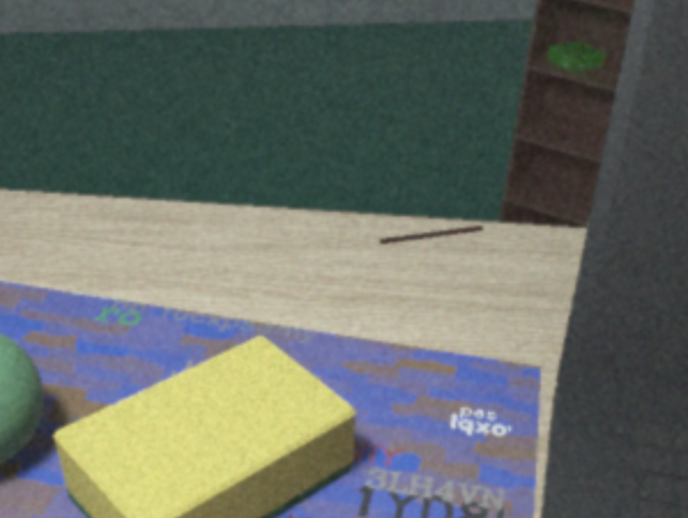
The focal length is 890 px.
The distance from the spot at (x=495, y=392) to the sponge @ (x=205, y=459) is 17.7 centimetres.
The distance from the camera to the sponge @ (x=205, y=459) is 37.4 centimetres.
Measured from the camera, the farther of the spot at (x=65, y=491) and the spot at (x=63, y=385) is the spot at (x=63, y=385).
